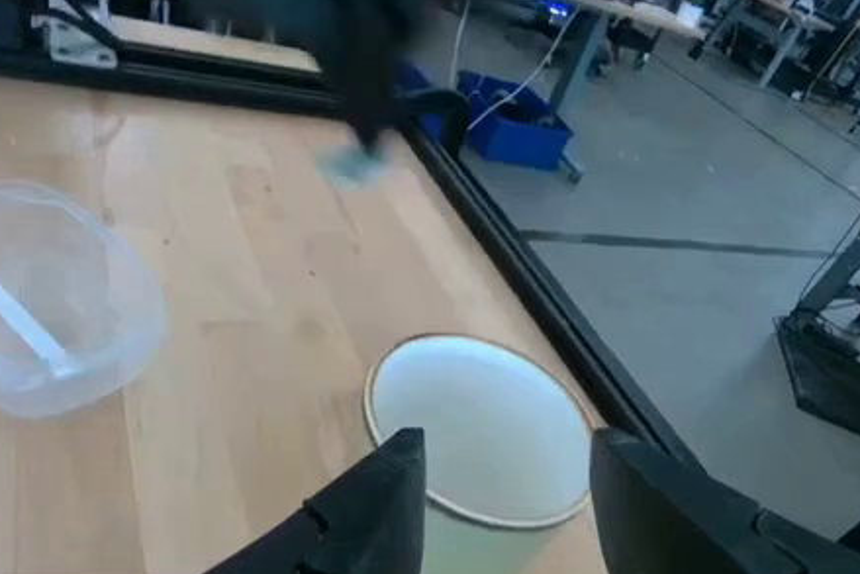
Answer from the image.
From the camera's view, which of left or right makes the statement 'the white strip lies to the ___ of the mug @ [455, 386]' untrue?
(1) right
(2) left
1
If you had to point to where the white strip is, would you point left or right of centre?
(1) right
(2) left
2
